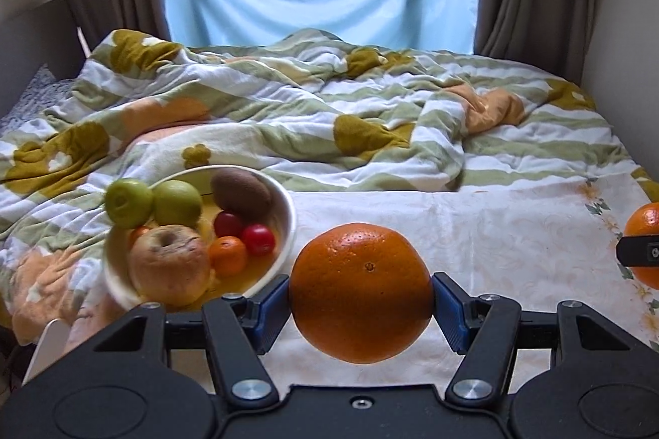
Any idea how wide the kiwi is (centimeters)? Digits only. 4.4
Distance of the bruised apple from the lens (centimeters)? Digits only. 25.1
Where in the image do you see a small orange fruit, and how far from the camera (in centimeters)? [228, 255], 30.2 cm
Locate a white fruit bowl with one point. [289, 217]
